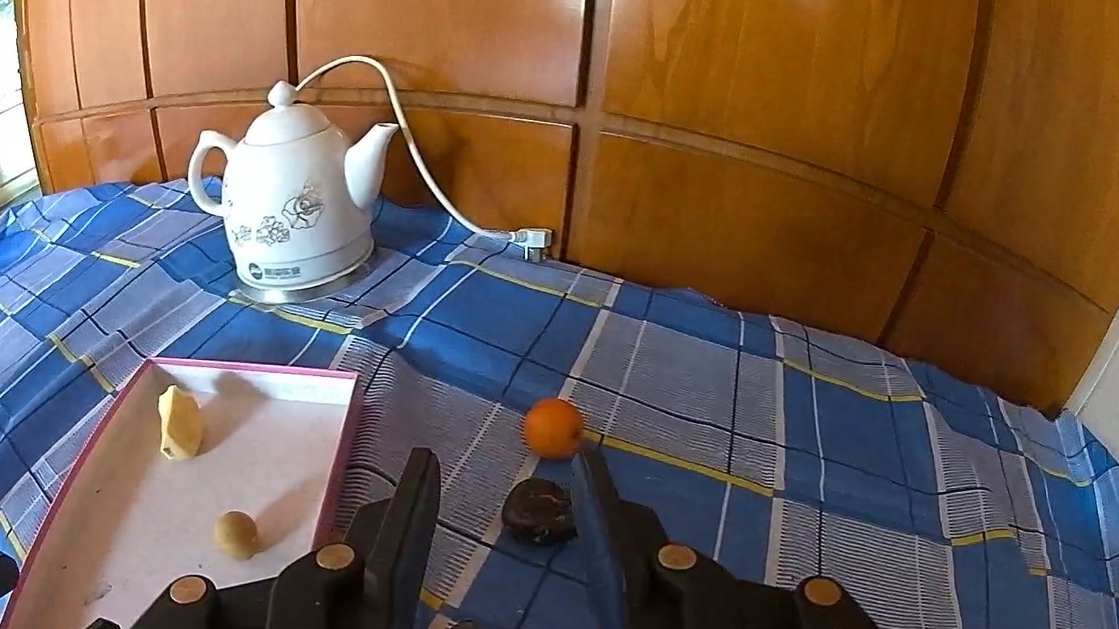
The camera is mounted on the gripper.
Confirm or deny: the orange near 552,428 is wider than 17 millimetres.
yes
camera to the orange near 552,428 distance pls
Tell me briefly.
The camera sees the orange near 552,428 at a depth of 305 millimetres.
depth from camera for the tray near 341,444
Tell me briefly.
Relative to the camera, the tray near 341,444 sits at a depth of 276 millimetres.
